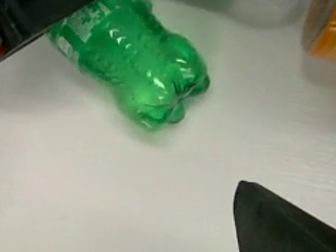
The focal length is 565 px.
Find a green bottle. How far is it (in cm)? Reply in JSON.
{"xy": [131, 56], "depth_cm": 33.9}
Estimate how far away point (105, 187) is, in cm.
40.4
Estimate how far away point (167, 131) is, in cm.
38.7
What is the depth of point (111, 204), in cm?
40.2
